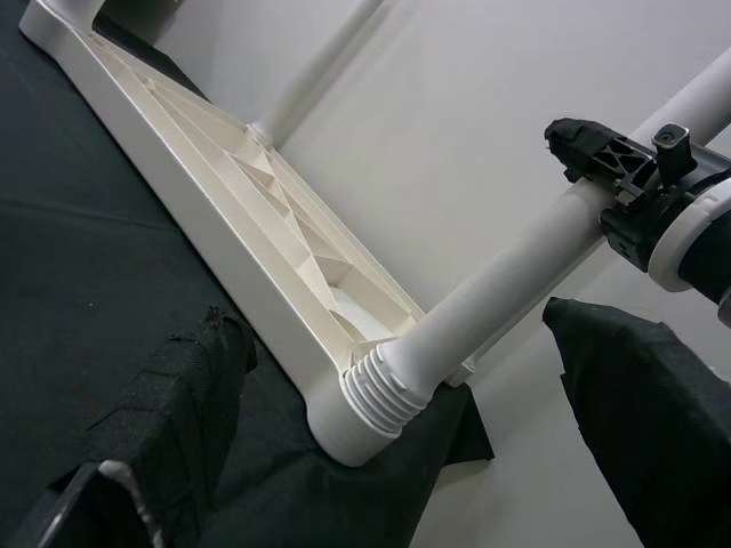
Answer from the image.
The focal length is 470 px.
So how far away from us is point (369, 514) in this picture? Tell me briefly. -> From the lens, point (369, 514) is about 26.8cm away.
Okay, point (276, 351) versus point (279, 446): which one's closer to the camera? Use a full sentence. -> Of point (276, 351) and point (279, 446), the one in front from the camera's view is point (279, 446).
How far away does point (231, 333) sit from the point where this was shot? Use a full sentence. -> The distance from the camera to point (231, 333) comes out to 9.1cm.
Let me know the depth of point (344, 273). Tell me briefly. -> The z-distance from the camera to point (344, 273) is 56.0cm.
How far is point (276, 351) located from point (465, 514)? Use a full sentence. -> The direct distance between point (276, 351) and point (465, 514) works out to 46.8cm.
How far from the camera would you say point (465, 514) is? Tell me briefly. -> Along the camera's viewing axis, point (465, 514) is 64.4cm out.
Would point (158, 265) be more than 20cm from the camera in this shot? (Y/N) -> Y.
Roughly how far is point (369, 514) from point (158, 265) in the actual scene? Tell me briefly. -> The real-world distance between point (369, 514) and point (158, 265) is approximately 20.2cm.
